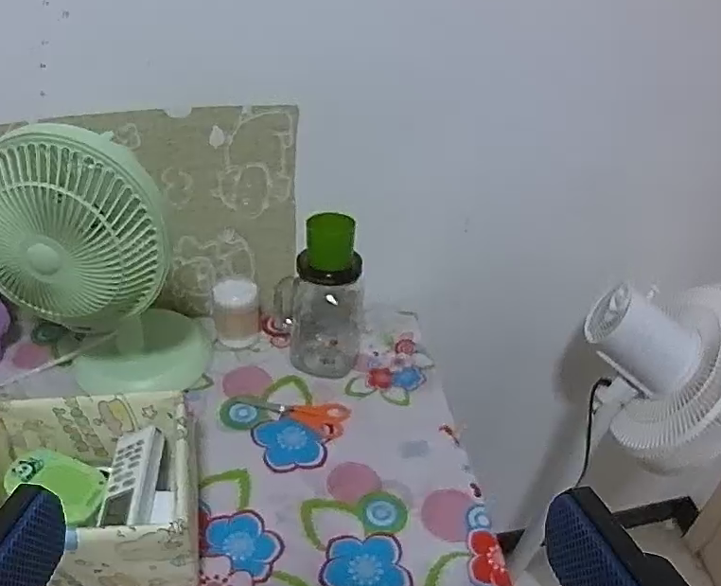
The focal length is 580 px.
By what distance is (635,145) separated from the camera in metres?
0.771

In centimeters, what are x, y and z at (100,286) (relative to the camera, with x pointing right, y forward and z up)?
(-23.9, 50.1, 0.8)

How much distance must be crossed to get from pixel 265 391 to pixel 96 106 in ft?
1.305

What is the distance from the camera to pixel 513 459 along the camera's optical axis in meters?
1.080

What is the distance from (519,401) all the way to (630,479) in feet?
1.744

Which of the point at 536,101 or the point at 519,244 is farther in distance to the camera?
the point at 519,244

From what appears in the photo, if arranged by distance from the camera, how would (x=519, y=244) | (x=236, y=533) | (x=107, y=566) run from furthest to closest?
(x=519, y=244), (x=236, y=533), (x=107, y=566)

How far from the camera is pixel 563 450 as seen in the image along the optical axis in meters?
1.096

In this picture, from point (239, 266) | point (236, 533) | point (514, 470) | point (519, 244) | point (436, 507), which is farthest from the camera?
point (514, 470)

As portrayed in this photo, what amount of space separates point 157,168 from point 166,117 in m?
0.067

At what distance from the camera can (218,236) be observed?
2.427ft

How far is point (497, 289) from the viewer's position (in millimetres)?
859

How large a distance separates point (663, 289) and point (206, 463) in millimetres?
796

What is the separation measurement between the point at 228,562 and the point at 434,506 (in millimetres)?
206

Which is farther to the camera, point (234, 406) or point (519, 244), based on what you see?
point (519, 244)

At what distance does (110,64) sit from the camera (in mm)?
597

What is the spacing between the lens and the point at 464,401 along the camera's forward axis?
3.182 ft

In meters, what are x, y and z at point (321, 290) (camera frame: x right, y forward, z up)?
(-0.042, 0.632, 0.003)

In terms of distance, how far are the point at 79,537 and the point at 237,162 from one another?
0.476 meters

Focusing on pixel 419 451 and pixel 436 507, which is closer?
pixel 436 507

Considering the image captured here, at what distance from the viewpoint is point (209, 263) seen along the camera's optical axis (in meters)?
0.757

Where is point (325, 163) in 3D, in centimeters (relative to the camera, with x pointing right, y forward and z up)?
(-4.3, 71.5, 16.2)

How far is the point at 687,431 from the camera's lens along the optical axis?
2.220ft
